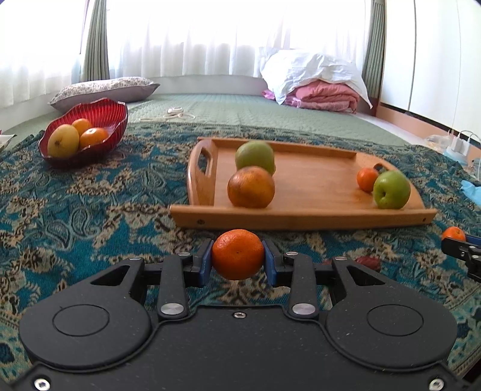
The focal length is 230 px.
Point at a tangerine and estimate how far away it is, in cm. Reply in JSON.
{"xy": [237, 251], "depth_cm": 12.2}
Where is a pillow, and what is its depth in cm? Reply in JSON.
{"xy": [288, 69], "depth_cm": 125.6}
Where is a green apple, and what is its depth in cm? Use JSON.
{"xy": [391, 192], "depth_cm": 25.2}
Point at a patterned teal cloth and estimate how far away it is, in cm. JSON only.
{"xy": [67, 224], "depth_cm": 20.8}
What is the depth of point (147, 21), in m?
1.221
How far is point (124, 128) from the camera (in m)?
0.403
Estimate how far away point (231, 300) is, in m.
0.158
